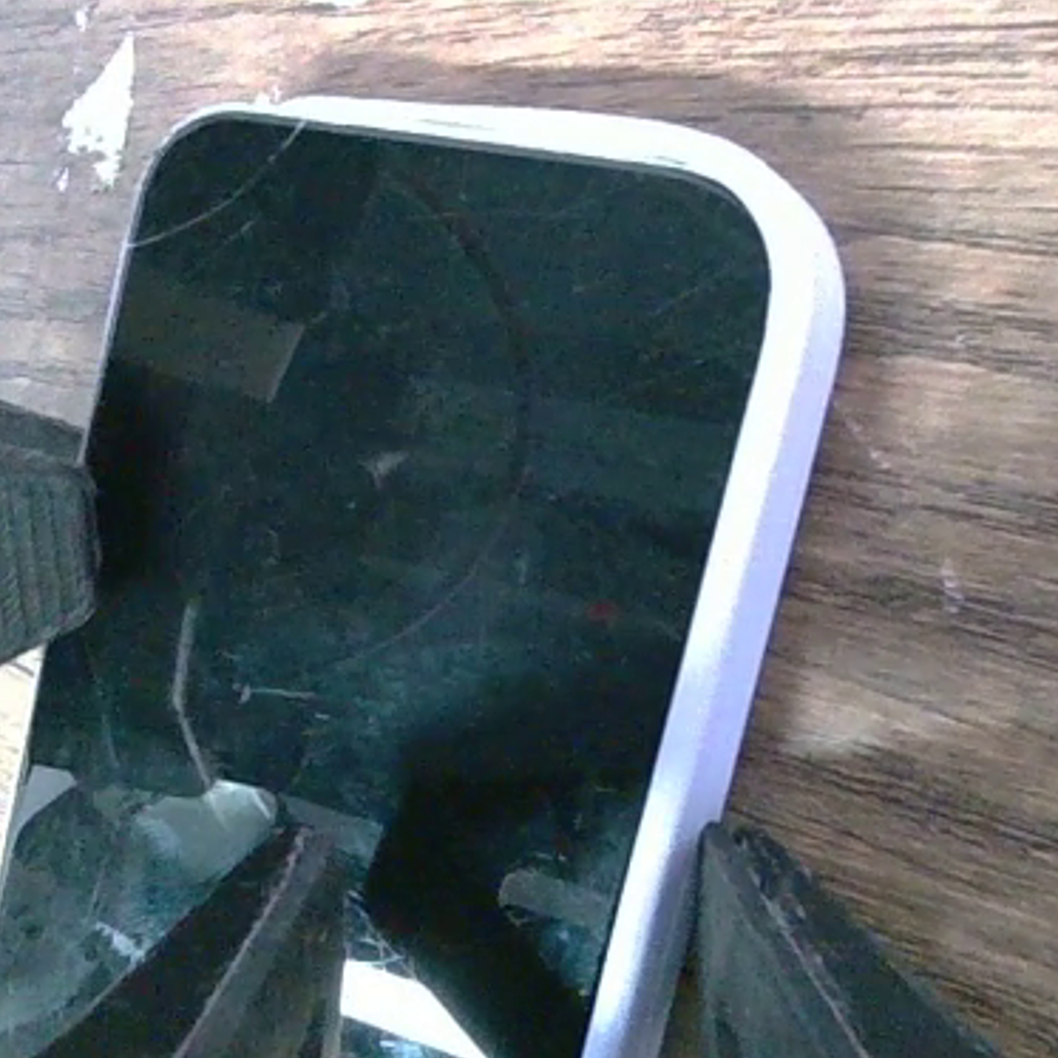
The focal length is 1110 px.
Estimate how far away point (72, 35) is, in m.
0.153
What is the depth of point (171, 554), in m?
0.111
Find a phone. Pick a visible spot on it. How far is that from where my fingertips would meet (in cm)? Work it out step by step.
Where the fingertips would meet: at (517, 896), depth ≈ 9.5 cm
Phone: at (469, 381), depth ≈ 9.5 cm
Ahead = object depth - fingertip depth = 9.5 - 9.5 = 0.0 cm
Right of the fingertips ≈ -0.4 cm
Down from the fingertips ≈ -4.4 cm
Distance = √(ahead² + right² + down²) = √(0.0² + (-0.4)² + (-4.4)²) = 4.4 cm
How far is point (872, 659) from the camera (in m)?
0.092
